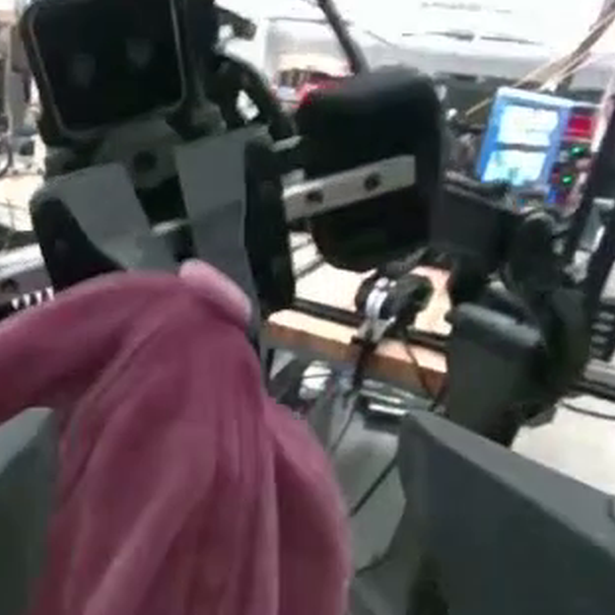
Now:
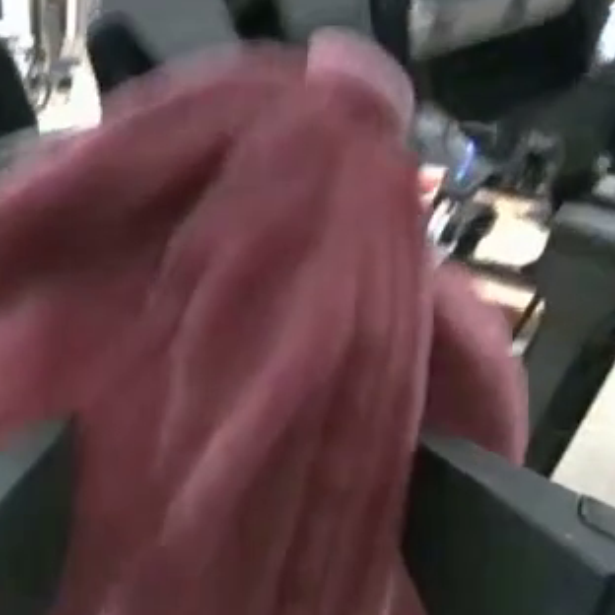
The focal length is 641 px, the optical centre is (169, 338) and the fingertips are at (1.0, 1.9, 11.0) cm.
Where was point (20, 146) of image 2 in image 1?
out of view
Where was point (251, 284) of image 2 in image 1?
[139, 437]
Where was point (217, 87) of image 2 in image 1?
[112, 292]
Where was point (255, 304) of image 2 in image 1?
[142, 452]
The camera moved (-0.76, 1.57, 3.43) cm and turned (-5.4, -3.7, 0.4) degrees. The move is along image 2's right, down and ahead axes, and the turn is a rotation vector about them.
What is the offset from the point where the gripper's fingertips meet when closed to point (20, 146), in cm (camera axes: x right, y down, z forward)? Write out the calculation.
Same point in image 1: out of view, so can't triangulate
Depth ≈ 16.8 cm
Right of the camera = (x − centre x) × depth / focal length = (20 − 169) × 16.8 / 641 = -3.9 cm
Down from the camera = (y − centre y) × depth / focal length = (146 − 338) × 16.8 / 641 = -5.0 cm
Offset = (right, down, depth) − fingertips = (-3.9, -5.0, 16.8) − (1.0, 1.9, 11.0) = (-4.9, -6.9, 5.8) cm
Between the fingers? no
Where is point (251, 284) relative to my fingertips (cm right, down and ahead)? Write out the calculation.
Same point in image 1: (139, 437)
Lens distortion: small
With the camera's turn undone = (139, 437) rotated by (5.4, 3.7, -0.4) degrees = (181, 376)
Parallax in y = 376 − 284 = 92 px
Pixels from centre = 376 − 338 = 38 px
Depth = (focal length × move down − pixels from centre × move ahead) / parallax = (641 × 1.57 − 38 × 3.43) / 92 = (1006.37 − 130.34) / 92 = 876.03 / 92 = 9.5 cm
Right of the camera = (x − centre x) × depth / focal length = (251 − 169) × 9.5 / 641 = 1.2 cm
Down from the camera = (y − centre y) × depth / focal length = (284 − 338) × 9.5 / 641 = -0.8 cm
Offset = (right, down, depth) − fingertips = (1.2, -0.8, 9.5) − (1.0, 1.9, 11.0) = (0.2, -2.7, -1.5) cm
Between the fingers? no
